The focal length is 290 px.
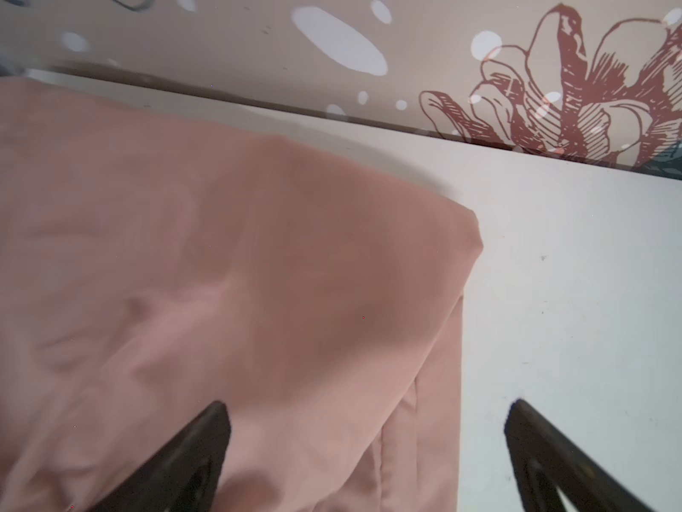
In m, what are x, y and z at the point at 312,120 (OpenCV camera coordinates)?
(-0.022, -0.099, 0.225)

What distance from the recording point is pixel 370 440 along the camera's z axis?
0.479ft

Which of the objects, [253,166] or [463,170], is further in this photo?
[463,170]

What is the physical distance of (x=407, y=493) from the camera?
158 millimetres

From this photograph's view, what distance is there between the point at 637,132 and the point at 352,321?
0.27 meters

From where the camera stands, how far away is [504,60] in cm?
17.7

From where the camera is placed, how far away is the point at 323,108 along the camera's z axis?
9.25 inches

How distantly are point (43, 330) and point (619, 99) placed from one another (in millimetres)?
364

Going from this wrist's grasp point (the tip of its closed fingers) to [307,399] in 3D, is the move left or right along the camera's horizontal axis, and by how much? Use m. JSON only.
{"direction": "left", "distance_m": 0.023}

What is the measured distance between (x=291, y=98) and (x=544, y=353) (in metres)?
0.26

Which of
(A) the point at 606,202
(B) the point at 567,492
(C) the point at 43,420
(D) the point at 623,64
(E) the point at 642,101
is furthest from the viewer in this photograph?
(A) the point at 606,202

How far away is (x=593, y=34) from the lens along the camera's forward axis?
0.15 metres

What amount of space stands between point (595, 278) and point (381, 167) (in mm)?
185

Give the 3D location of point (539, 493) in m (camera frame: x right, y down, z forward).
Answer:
(0.055, 0.061, 0.076)

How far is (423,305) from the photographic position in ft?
0.49

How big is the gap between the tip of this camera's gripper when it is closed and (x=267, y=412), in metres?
0.06

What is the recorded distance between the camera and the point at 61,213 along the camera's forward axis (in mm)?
152

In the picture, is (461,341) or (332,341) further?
(461,341)

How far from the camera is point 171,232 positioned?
0.16m

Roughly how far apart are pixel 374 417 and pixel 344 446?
0.02 metres

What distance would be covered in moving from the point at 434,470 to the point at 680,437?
0.19 meters

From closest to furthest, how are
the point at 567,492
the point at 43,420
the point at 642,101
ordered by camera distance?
the point at 567,492 → the point at 43,420 → the point at 642,101

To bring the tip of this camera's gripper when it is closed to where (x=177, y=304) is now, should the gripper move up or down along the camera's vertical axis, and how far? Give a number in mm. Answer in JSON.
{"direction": "up", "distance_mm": 25}

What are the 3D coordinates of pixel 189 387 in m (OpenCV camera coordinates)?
(-0.075, 0.061, 0.152)

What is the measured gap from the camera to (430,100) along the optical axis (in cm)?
21.4

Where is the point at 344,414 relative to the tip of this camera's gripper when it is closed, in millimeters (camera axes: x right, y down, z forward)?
(-6, 22, 44)

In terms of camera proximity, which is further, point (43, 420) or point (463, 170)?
point (463, 170)
